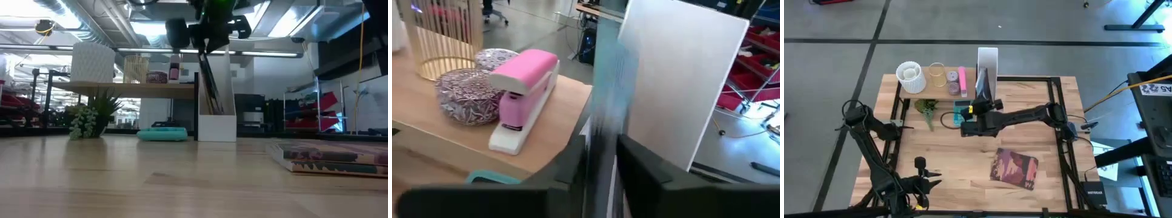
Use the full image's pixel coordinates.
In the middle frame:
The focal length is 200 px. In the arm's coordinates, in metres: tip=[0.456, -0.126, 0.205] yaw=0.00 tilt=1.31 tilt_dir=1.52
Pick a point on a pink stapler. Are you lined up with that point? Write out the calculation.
Pink stapler: at (523, 90)
Spot straight below the gripper: (604, 142)
Error right in the picture ≈ -0.059 m
Error up in the picture ≈ 0.056 m
Picture right, in the arm's axes = (cos(yaw), sin(yaw)) = (cos(0.00), sin(0.00)) = (1.000, 0.000)
Picture up, in the arm's axes = (-sin(yaw), cos(yaw)) = (0.000, 1.000)
Move = error right × picture right + error up × picture up = -0.059 × (1.000, 0.000) + 0.056 × (0.000, 1.000) = (-0.059, 0.056) m
Goal = tip + move = (0.456, -0.126) + (-0.059, 0.056) = (0.397, -0.070) m
Length of the move = √((-0.059)² + 0.056²) = 0.081 m
Lined up (within 0.02 m)? 0.081 ≥ 0.02, so no
